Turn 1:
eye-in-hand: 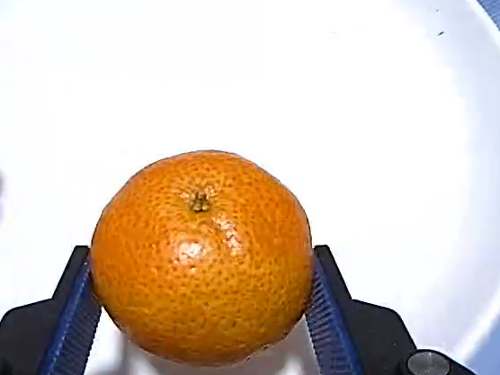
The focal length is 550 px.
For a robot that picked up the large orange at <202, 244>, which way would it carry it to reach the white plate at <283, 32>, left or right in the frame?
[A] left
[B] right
B
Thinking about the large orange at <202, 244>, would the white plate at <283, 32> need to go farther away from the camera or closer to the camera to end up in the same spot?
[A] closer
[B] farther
A
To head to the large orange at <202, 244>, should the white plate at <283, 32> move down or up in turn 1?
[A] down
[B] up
A
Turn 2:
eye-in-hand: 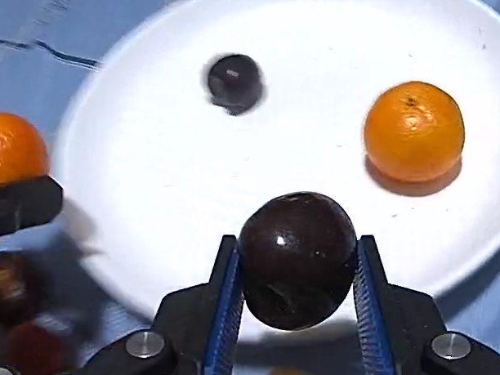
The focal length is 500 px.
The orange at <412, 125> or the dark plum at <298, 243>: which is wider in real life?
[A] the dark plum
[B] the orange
B
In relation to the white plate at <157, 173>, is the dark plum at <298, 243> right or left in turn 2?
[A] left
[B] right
B
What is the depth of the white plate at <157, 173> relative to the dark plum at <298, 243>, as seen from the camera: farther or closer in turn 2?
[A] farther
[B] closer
A
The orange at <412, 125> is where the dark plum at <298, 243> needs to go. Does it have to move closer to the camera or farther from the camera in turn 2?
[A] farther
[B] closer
A
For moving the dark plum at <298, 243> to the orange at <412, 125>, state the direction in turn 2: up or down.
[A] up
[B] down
A
